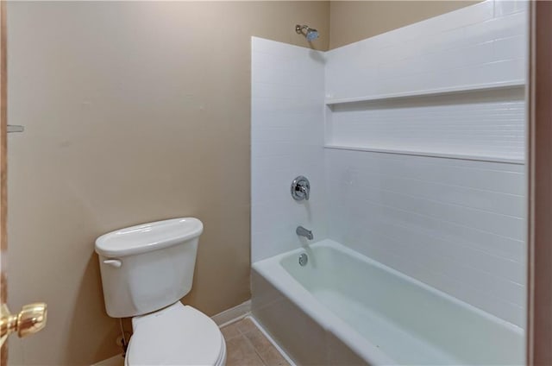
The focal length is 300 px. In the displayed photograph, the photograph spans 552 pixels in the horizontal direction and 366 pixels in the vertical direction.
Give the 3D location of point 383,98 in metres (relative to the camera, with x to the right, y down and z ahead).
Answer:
(0.67, -0.52, 1.84)

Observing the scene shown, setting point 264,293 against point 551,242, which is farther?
point 264,293

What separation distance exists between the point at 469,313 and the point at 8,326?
179 centimetres

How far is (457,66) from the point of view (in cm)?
149

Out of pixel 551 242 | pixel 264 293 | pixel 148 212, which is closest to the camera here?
pixel 551 242

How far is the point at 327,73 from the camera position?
2184mm

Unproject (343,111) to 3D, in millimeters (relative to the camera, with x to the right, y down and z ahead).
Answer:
(493, -519, 2160)

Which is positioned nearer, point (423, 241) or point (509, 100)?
point (509, 100)

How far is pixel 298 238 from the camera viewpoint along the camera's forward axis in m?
2.17

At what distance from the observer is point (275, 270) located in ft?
6.14

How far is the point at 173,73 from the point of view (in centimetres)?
157

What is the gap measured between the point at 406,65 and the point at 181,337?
181 cm

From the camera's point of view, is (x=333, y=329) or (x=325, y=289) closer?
(x=333, y=329)

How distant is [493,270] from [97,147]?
198cm

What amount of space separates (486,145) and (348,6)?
1.32 m

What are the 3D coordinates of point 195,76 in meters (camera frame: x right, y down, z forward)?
(-0.44, -0.59, 1.64)

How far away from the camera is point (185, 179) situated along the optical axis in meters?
1.66

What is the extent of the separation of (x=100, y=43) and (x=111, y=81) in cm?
17

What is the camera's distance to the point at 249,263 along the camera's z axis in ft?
6.47

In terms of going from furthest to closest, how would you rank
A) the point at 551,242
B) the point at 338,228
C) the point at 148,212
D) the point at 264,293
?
1. the point at 338,228
2. the point at 264,293
3. the point at 148,212
4. the point at 551,242

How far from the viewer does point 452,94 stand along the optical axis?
60.7 inches

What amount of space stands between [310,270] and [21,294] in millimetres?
1613

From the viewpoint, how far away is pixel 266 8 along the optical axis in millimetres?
1860
